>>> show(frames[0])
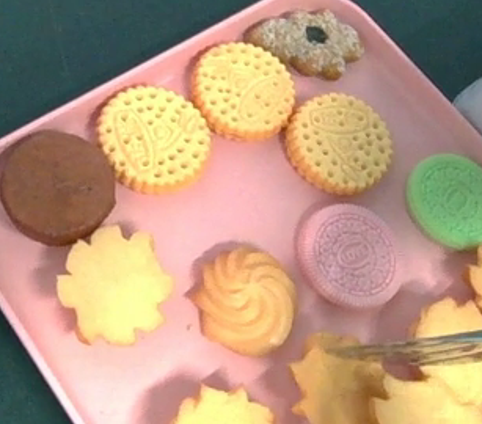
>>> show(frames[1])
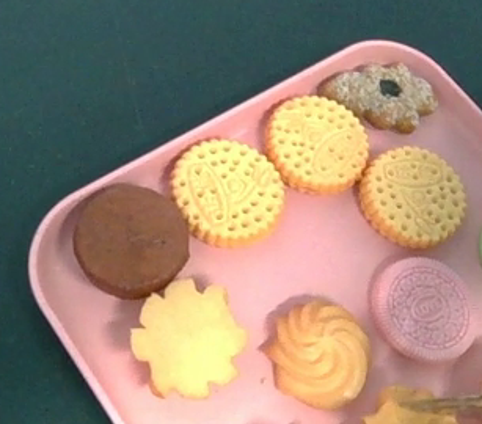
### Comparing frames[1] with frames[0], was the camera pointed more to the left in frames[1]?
yes

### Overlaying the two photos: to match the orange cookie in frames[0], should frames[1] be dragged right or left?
left

